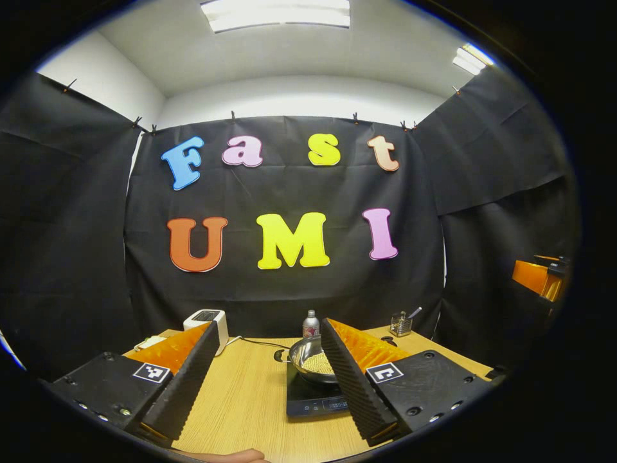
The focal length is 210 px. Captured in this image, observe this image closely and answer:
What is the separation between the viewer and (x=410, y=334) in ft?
2.114

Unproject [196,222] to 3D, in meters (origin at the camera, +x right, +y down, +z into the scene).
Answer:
(-0.537, -0.054, 0.884)

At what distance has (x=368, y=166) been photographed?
1081 millimetres

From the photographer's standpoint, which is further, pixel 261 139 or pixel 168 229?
pixel 261 139

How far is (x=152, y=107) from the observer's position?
1213 millimetres

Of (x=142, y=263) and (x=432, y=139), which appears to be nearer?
(x=142, y=263)

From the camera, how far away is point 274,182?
1018 millimetres

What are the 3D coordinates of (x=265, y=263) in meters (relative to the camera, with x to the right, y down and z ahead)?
(-0.194, 0.166, 0.916)

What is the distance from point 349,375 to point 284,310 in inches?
33.92

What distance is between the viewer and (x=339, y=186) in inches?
41.79

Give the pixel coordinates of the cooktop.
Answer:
(315, 400)

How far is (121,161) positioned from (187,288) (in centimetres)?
88.8

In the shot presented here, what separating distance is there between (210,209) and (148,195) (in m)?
0.381

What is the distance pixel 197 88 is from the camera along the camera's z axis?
1.360 meters

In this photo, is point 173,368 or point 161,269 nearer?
point 173,368

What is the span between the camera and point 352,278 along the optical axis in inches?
36.99

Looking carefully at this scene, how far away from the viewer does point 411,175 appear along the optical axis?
107.2 centimetres

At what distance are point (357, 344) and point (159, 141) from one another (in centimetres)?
141.9
